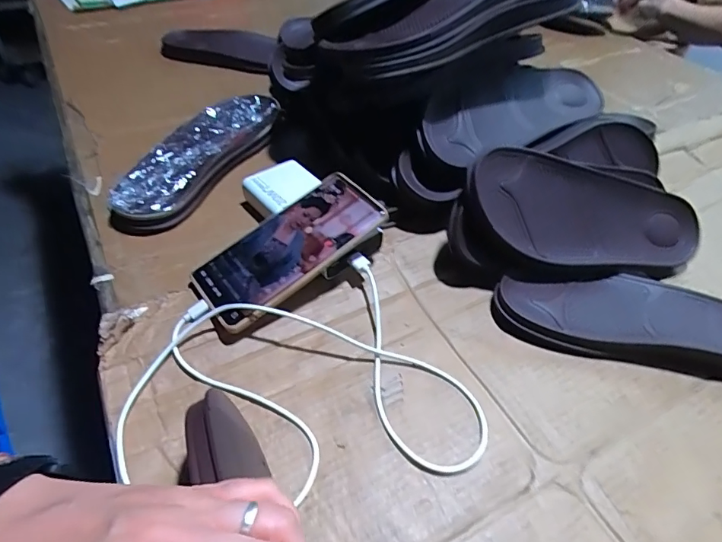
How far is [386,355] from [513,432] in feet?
0.356

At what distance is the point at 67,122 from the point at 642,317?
65.7cm

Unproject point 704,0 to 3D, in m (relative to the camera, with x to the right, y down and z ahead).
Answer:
(0.692, -0.545, 0.916)

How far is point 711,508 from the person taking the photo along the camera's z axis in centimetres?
30.1

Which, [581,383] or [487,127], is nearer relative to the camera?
[581,383]

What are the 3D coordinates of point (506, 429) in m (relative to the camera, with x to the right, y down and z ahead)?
(0.105, 0.115, 0.329)

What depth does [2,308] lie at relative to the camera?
1391 millimetres

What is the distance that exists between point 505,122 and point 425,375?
0.904ft

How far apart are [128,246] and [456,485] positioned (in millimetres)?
350

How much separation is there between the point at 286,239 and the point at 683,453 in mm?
341

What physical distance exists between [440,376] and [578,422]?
0.342 ft

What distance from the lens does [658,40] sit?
3.357 feet

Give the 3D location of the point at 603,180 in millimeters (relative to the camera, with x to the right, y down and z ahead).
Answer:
(226, -84, 422)

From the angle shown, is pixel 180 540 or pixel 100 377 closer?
pixel 180 540

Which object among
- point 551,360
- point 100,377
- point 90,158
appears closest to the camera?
point 100,377

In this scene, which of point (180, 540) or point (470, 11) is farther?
point (470, 11)

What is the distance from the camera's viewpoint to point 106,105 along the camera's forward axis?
950 millimetres

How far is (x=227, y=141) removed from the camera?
517 millimetres

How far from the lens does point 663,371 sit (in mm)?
375

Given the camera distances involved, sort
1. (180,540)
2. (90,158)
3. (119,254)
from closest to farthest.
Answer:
(180,540), (119,254), (90,158)

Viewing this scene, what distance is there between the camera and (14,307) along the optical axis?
4.556ft

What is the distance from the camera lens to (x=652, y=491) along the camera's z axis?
306 millimetres

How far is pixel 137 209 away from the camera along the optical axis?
429 mm
